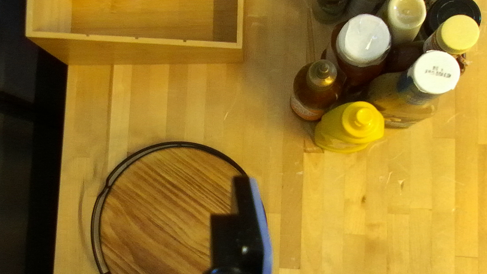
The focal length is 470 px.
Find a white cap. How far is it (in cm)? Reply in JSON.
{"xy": [365, 35], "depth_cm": 51.1}
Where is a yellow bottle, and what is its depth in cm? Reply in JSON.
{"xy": [350, 126], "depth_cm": 51.7}
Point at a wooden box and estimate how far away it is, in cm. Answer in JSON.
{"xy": [135, 2], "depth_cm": 70.1}
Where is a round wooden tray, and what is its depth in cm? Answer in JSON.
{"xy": [167, 188], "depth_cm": 65.4}
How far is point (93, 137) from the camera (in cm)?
70.3
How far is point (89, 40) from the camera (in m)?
0.594
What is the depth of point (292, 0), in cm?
67.7
